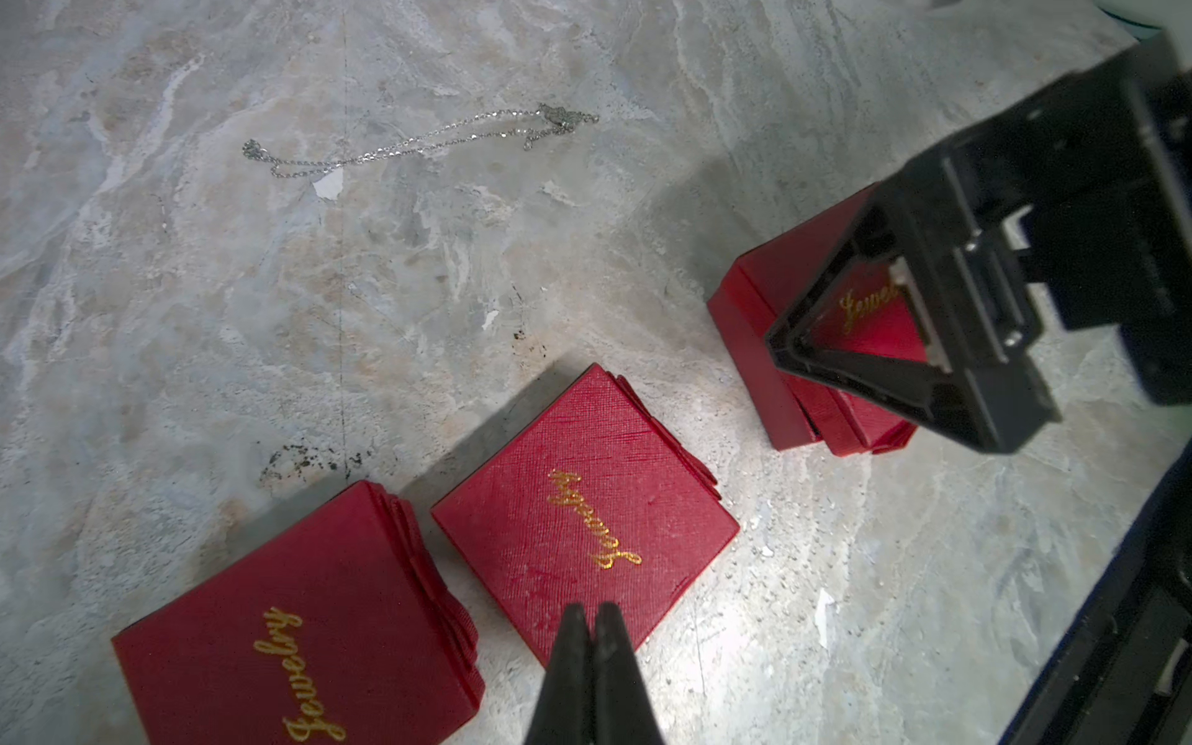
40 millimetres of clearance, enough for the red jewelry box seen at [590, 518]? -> Nope
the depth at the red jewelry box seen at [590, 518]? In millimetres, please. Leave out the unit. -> 157
